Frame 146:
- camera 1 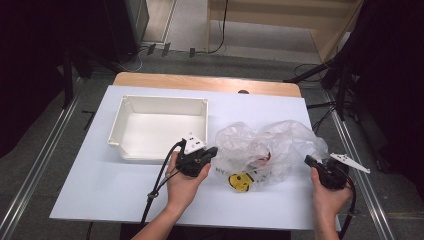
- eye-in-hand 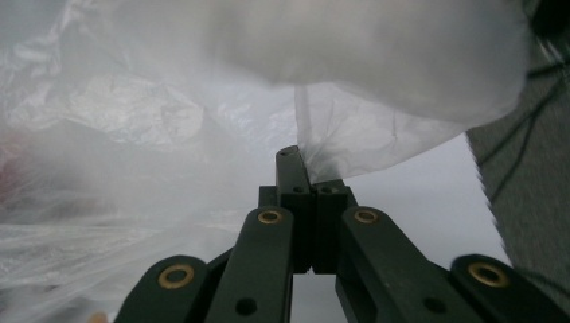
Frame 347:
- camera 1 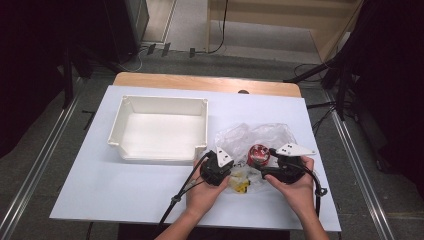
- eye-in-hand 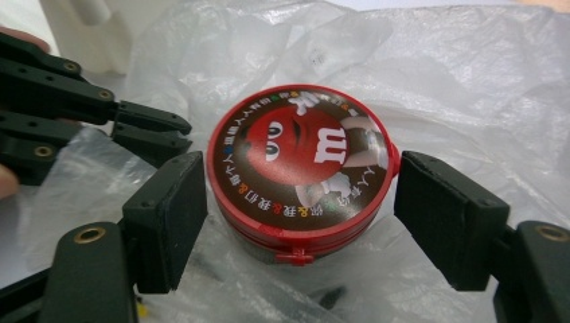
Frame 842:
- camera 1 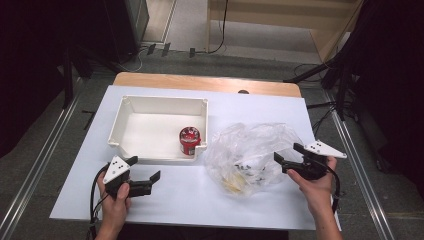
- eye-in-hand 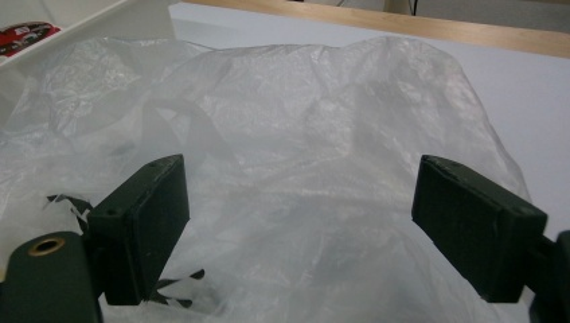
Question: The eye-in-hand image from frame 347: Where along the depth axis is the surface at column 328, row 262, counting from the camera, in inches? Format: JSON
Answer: {"estimate_in": 5.6}

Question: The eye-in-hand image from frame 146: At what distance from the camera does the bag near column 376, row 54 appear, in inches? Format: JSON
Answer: {"estimate_in": 7.4}

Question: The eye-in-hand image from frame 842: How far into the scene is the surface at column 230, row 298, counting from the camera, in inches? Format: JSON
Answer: {"estimate_in": 6.4}

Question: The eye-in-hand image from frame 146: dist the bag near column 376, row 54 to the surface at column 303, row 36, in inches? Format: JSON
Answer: {"estimate_in": 2.0}

